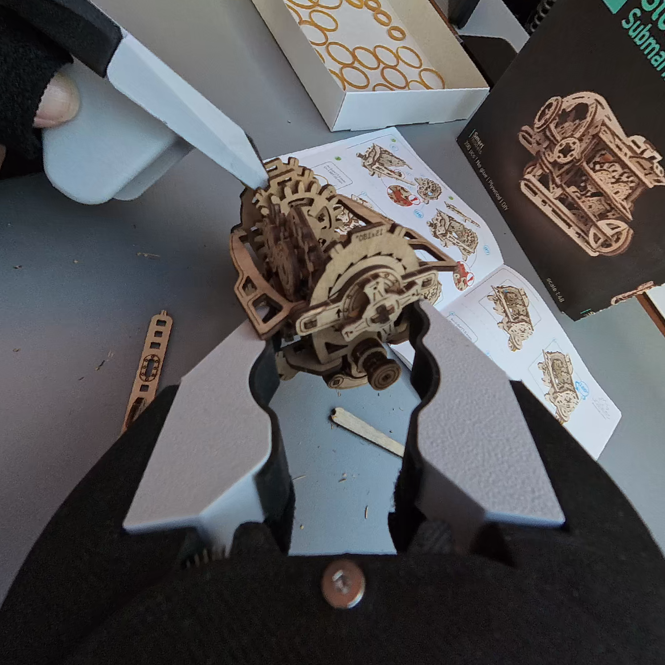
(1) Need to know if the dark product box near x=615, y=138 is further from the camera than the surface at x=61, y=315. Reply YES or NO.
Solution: YES
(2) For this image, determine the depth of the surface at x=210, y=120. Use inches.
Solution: 5.2 in
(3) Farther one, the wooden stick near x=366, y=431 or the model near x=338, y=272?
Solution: the wooden stick
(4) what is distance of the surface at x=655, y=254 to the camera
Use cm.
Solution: 22.7 cm
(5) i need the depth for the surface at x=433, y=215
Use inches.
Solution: 10.6 in
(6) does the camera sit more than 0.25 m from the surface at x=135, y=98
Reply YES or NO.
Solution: NO
